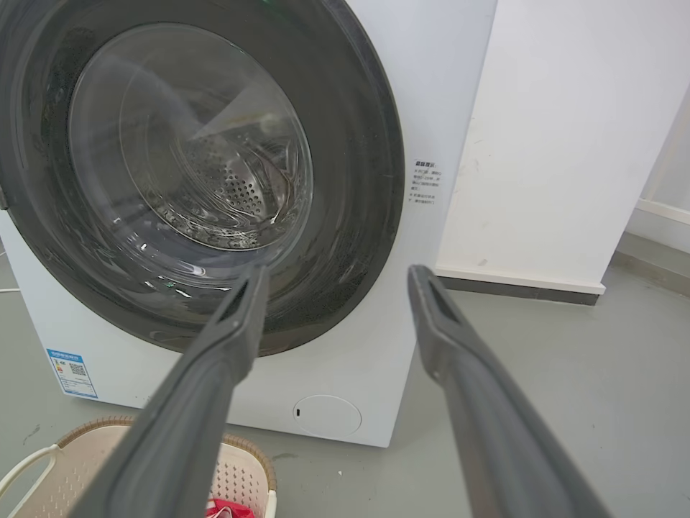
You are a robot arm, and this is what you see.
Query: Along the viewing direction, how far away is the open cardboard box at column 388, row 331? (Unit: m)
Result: There isn't an open cardboard box in this view.
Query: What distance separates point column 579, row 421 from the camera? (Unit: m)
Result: Roughly 0.762 m
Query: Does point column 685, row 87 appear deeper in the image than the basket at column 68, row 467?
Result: Yes
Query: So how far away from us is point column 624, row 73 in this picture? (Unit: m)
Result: Roughly 0.877 m
